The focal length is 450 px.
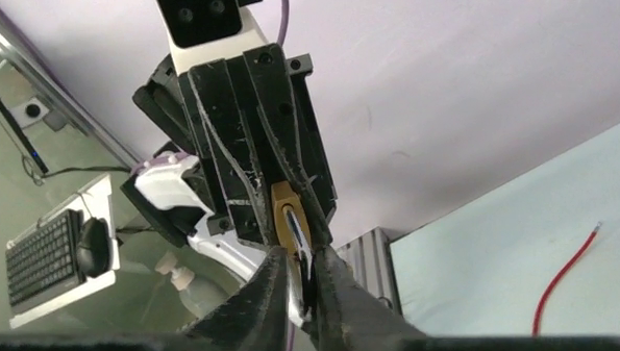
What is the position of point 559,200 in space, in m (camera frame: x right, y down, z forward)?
(0.371, 0.038, 0.669)

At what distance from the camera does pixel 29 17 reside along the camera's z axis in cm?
73.4

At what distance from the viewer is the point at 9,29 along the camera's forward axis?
2.426 ft

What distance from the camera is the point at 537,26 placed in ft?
2.344

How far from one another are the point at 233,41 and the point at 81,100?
2.112 feet

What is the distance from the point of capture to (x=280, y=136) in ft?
0.736

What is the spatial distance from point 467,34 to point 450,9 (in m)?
0.049

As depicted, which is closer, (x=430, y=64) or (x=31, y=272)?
(x=430, y=64)

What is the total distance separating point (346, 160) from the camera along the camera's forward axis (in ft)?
2.758

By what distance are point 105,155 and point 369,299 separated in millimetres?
844

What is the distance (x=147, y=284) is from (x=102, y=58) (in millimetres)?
1895

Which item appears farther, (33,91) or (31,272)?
(31,272)

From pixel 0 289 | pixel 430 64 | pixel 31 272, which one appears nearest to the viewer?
pixel 430 64

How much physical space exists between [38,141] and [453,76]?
75.4 cm

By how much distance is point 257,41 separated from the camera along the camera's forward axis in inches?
10.64

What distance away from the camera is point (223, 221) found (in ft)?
0.873

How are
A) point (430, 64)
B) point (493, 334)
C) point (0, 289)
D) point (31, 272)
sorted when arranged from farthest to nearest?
point (0, 289), point (31, 272), point (430, 64), point (493, 334)

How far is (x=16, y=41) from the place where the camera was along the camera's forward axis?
0.739 metres

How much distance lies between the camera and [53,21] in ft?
2.409

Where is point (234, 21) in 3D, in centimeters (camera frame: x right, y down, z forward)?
(-4.4, -8.9, 26.4)

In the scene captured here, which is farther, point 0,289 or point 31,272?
point 0,289

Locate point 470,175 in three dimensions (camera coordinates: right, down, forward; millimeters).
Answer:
(301, 1, 844)

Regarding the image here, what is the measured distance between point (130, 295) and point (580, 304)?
7.536 ft
